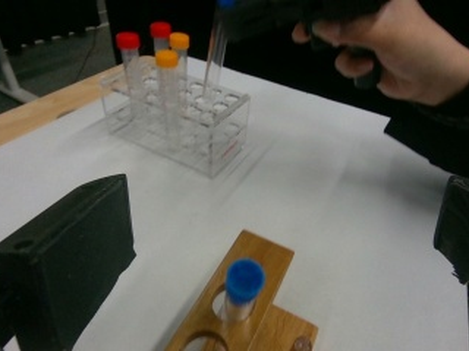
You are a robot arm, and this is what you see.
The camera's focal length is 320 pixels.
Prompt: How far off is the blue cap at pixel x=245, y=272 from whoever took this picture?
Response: 136 millimeters.

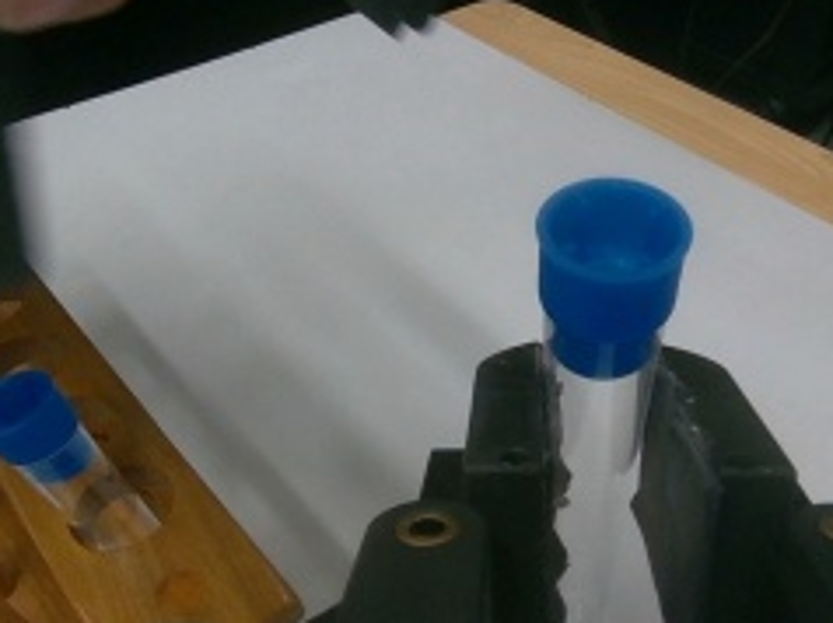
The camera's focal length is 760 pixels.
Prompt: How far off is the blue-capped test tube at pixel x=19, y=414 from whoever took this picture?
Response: 141 millimeters.

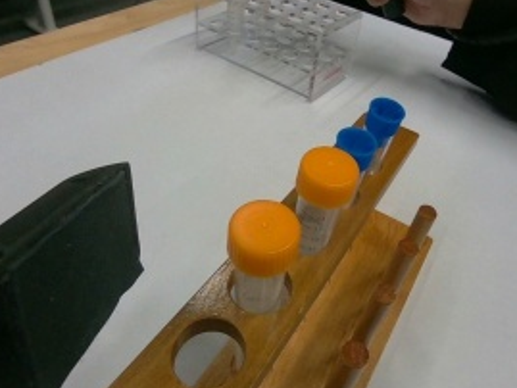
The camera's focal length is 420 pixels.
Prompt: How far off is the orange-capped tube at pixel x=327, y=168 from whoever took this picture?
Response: 144 millimeters.

